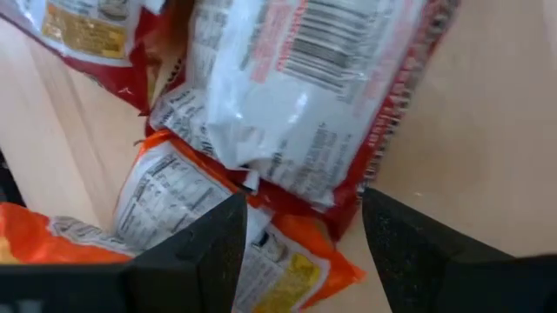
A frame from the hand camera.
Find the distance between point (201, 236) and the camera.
Around 0.067 meters.
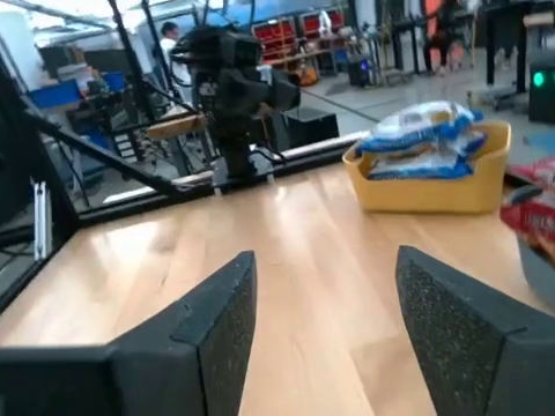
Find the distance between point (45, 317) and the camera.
Around 0.462 meters.
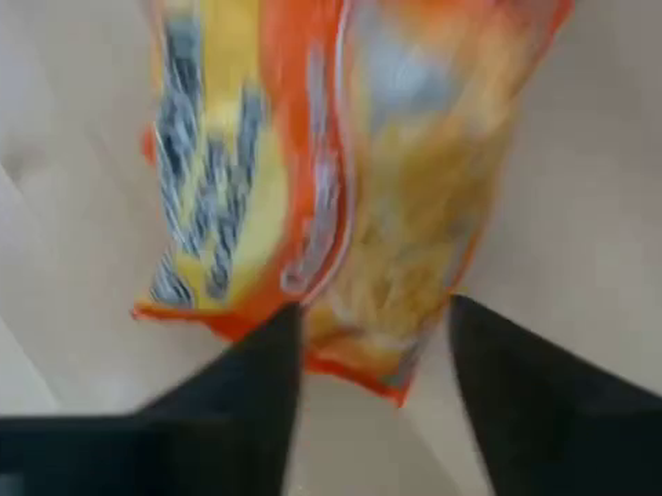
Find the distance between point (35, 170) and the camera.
Around 0.206 meters.
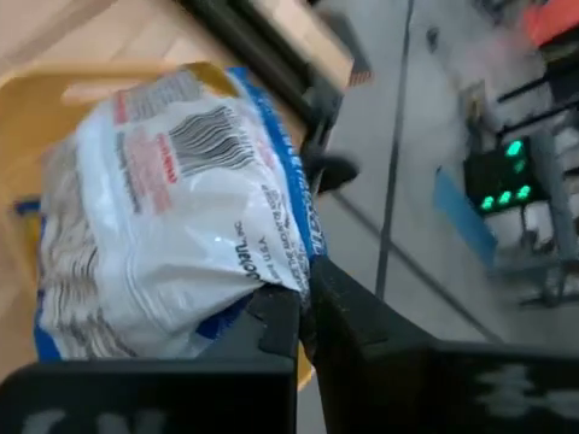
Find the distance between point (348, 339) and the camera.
Around 0.065 meters.
